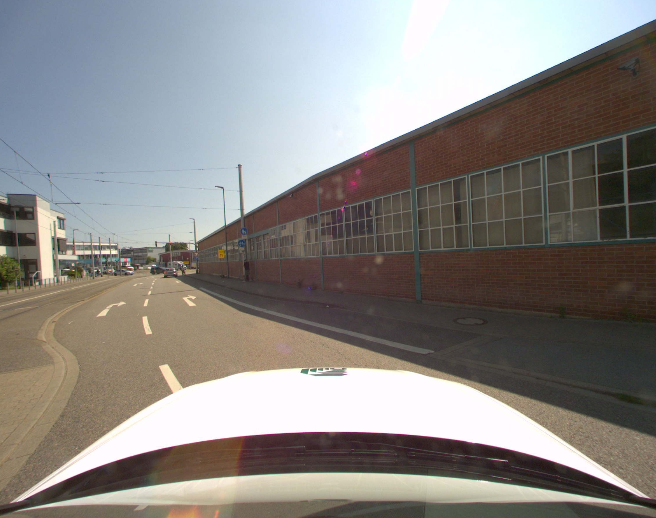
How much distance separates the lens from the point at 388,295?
1009cm

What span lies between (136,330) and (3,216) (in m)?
45.6

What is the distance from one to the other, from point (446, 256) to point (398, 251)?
1.71m

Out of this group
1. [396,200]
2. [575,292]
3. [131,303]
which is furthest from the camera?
[131,303]

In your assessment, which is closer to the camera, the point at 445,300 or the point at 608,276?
the point at 608,276

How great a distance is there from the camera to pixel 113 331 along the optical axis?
724cm

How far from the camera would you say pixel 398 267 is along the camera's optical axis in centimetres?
968

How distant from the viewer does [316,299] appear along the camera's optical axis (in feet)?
35.3

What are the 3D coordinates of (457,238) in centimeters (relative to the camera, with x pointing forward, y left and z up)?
(836, -374, 60)

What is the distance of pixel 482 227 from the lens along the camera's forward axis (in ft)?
25.4

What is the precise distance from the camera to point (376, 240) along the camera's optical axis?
34.2ft

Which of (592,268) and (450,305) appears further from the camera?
(450,305)

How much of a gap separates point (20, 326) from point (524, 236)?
1417 centimetres

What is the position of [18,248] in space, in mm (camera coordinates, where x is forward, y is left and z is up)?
(35880, 40646, 1425)

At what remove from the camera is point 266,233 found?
19.2 metres

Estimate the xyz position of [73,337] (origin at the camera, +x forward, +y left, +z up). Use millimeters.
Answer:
(6700, 6234, -1903)

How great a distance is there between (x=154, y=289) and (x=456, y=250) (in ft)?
69.0

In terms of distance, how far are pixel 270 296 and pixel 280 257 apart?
15.4 feet

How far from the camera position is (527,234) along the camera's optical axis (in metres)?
6.97

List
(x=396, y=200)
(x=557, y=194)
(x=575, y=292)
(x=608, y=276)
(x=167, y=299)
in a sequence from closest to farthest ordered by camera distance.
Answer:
(x=608, y=276) → (x=575, y=292) → (x=557, y=194) → (x=396, y=200) → (x=167, y=299)

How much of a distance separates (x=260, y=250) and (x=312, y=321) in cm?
1453

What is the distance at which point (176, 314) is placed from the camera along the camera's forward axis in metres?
9.37

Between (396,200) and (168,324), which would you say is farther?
(396,200)
